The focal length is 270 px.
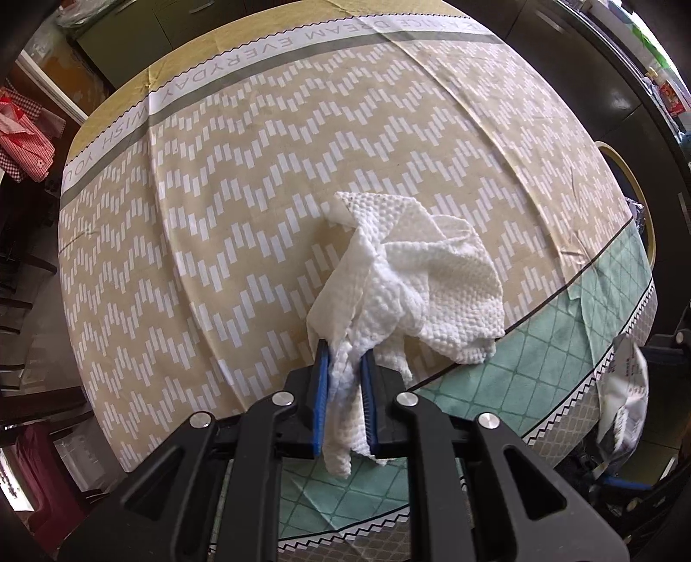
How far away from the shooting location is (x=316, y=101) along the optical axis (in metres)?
0.166

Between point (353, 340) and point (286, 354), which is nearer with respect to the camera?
point (353, 340)

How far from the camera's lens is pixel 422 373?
142 millimetres

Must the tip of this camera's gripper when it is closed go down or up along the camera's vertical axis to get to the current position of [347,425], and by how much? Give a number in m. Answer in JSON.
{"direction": "down", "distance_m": 0.029}

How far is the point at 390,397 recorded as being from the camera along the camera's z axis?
0.077 m

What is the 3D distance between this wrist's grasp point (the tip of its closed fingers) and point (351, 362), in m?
0.026

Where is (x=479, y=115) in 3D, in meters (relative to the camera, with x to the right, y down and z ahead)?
(0.113, -0.140, 0.168)

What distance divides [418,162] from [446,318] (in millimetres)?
103

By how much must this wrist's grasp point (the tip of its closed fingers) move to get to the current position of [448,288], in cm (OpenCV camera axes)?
(5.5, -3.2, 0.0)

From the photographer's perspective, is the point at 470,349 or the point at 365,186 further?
the point at 365,186

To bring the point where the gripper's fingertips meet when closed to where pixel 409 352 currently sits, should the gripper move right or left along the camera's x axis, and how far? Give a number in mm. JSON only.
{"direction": "right", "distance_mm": 38}

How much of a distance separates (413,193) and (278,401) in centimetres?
13.9

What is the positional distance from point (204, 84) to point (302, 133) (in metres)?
0.132

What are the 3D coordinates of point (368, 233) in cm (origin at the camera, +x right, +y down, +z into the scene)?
(1.1, -2.3, 12.0)

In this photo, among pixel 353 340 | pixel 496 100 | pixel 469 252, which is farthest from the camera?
pixel 496 100

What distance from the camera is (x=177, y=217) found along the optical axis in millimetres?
152

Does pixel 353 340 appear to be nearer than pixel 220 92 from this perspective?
Yes

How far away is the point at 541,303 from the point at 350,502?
0.187m

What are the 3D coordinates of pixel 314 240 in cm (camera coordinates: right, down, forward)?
(-1.7, -2.5, 15.1)

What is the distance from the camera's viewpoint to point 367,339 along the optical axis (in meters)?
0.107

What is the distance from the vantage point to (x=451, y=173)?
159 millimetres

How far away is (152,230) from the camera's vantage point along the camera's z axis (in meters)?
0.152

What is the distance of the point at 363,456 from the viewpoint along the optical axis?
0.135 m

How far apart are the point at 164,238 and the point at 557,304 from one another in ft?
0.929

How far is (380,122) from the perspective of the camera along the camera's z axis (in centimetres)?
16.3

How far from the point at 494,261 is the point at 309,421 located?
0.145 metres

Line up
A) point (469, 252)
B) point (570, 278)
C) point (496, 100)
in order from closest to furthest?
1. point (469, 252)
2. point (570, 278)
3. point (496, 100)
